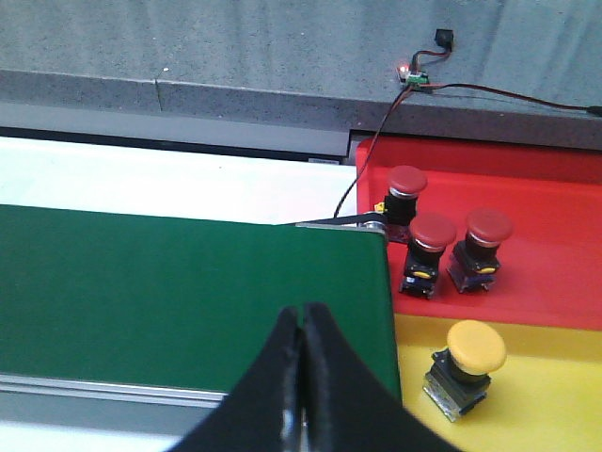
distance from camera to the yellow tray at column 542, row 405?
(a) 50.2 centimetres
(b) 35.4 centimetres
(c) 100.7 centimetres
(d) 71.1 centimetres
(b) 35.4 centimetres
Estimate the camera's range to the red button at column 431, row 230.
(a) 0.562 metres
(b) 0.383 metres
(b) 0.383 metres
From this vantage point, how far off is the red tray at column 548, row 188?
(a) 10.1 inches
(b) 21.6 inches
(b) 21.6 inches
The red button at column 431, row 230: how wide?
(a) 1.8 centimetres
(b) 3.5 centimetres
(b) 3.5 centimetres
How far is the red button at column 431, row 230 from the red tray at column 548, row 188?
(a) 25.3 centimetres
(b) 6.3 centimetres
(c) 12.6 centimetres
(a) 25.3 centimetres
